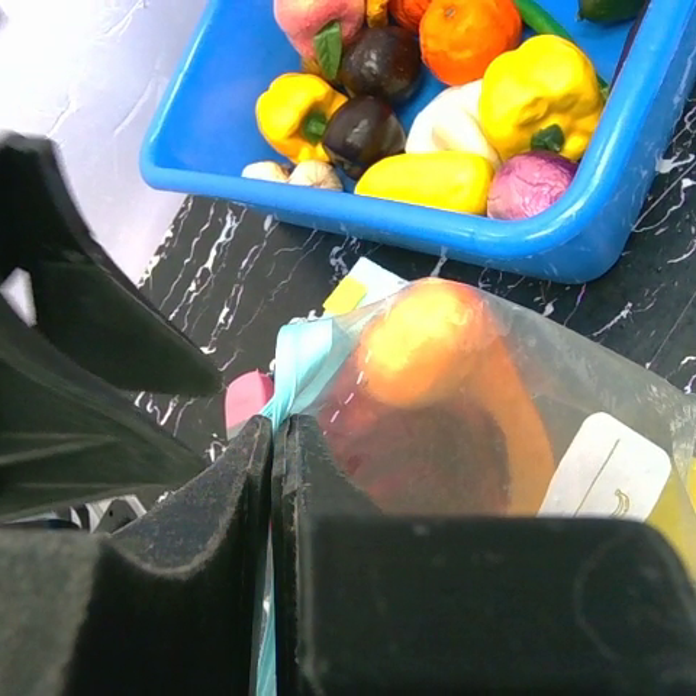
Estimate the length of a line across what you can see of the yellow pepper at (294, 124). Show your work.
Actual size ~ 6.7 cm
Edges: (285, 155), (309, 74)
Apparent size = sqrt((309 - 285)**2 + (155 - 74)**2) = 84 px
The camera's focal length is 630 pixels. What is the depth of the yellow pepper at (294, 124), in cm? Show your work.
Depth = focal length * actual size / apparent size = 630 * 6.7 / 84 = 50.2 cm
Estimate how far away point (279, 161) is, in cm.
57.6
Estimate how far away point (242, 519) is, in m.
0.093
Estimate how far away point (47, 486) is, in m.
0.209
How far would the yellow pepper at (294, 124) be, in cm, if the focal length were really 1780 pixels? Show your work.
Depth = focal length * actual size / apparent size = 1780 * 6.7 / 84 = 142.0 cm
